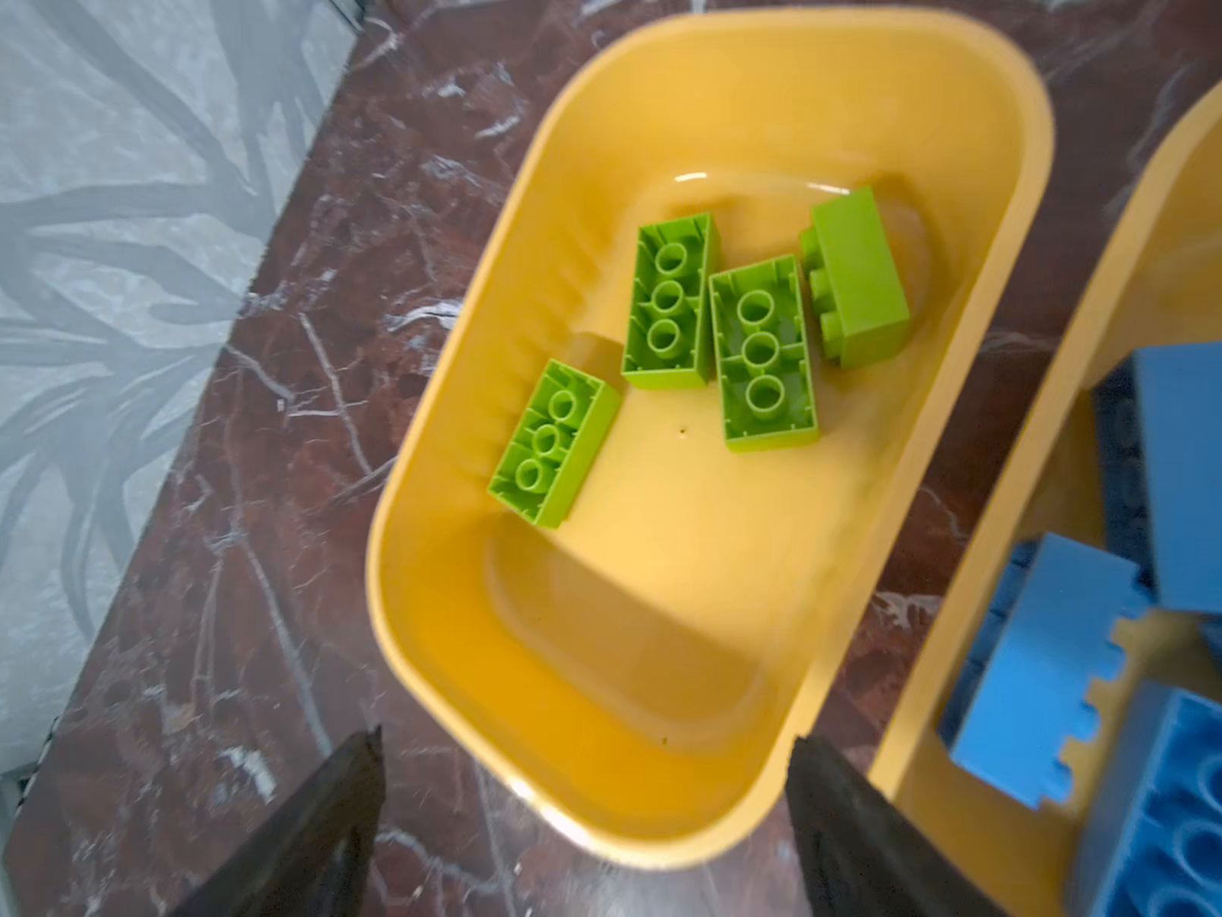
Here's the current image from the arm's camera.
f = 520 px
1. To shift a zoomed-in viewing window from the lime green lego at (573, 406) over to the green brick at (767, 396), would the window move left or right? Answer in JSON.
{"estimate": "right"}
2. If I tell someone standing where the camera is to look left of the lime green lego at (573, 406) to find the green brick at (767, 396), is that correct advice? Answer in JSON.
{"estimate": "no"}
